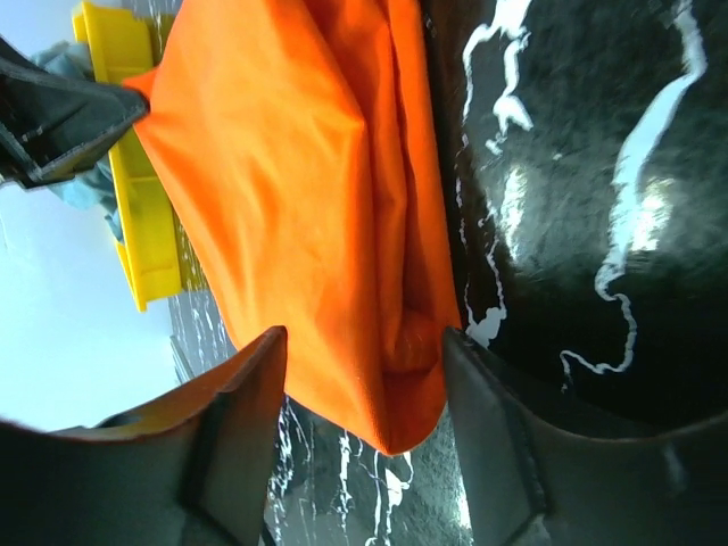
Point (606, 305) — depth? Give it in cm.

10.6 cm.

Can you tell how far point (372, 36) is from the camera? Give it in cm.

14.1 cm.

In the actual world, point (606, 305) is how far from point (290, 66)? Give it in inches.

4.8 in.

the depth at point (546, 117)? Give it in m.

0.110 m.

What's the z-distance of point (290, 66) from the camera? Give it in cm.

15.0 cm.

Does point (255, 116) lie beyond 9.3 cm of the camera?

Yes.

